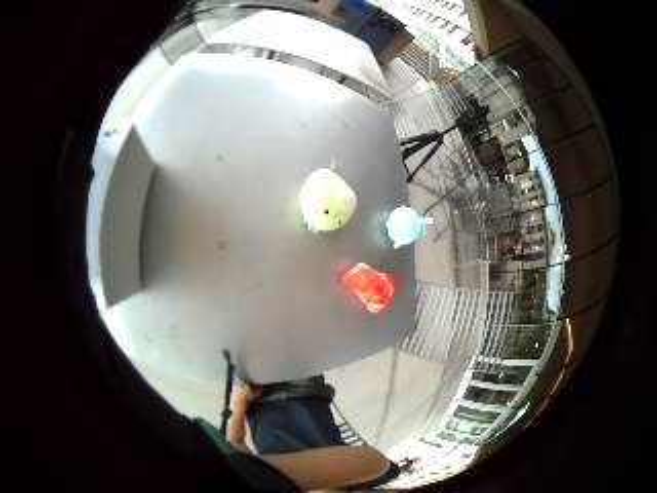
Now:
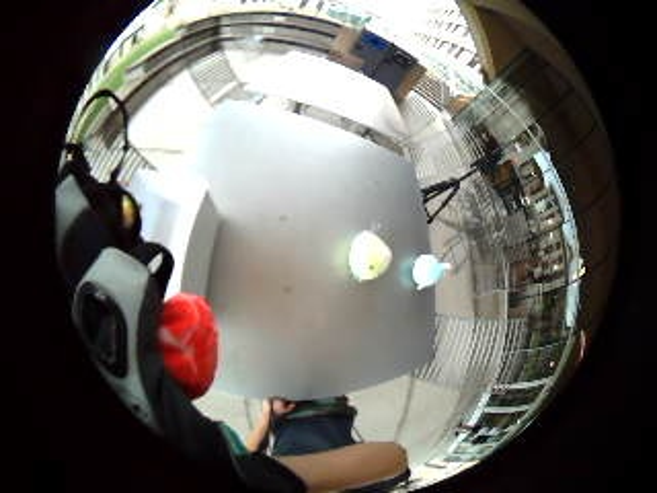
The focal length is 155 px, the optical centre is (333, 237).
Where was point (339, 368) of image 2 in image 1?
[299, 342]
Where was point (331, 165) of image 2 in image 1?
[288, 103]
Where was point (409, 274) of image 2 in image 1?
[382, 229]
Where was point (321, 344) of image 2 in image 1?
[271, 312]
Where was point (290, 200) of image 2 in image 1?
[233, 139]
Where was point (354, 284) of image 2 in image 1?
[309, 237]
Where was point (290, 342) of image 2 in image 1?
[233, 309]
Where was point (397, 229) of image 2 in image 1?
[367, 176]
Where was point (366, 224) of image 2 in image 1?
[325, 163]
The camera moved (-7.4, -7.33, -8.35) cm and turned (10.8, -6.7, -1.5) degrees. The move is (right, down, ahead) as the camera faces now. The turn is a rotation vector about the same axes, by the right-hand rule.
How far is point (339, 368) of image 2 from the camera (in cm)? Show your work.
In image 1: (299, 342)
Lens distortion: too large to triangulate
Depth by eye ≈ 36.7 cm
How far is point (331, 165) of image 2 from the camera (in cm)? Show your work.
In image 1: (288, 103)
Lens distortion: too large to triangulate
Depth by eye ≈ 53.4 cm
